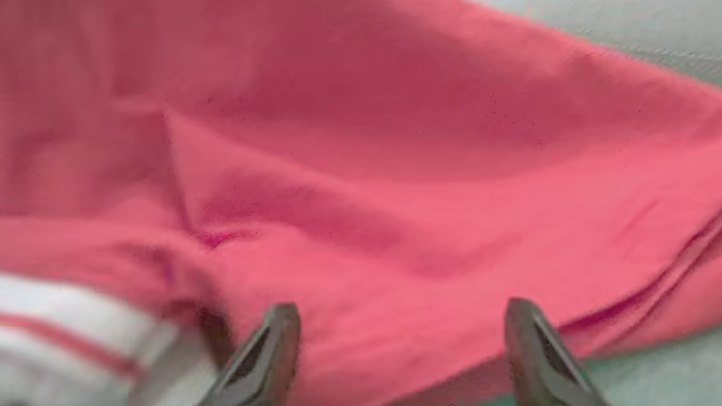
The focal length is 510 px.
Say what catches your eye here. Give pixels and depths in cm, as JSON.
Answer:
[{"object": "garment", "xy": [404, 174], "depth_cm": 17.5}]

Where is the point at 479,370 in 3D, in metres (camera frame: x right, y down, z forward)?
(0.026, 0.037, 0.110)

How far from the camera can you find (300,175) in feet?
0.515

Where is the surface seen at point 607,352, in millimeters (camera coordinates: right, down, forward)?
(59, 36, 116)

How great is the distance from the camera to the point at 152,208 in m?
0.170

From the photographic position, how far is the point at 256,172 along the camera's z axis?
157 millimetres

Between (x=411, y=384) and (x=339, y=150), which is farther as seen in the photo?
(x=339, y=150)

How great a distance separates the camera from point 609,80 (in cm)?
18.0

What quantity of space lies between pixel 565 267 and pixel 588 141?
0.068 metres

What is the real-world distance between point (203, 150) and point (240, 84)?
2.8cm

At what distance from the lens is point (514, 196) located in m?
0.166

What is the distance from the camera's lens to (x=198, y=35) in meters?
0.177

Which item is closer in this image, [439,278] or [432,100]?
[439,278]

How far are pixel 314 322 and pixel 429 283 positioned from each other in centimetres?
3.5

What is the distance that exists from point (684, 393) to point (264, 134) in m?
0.142

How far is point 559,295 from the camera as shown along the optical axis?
12.1 centimetres

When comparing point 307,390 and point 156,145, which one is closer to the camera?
point 307,390

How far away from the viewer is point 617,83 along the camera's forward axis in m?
0.180
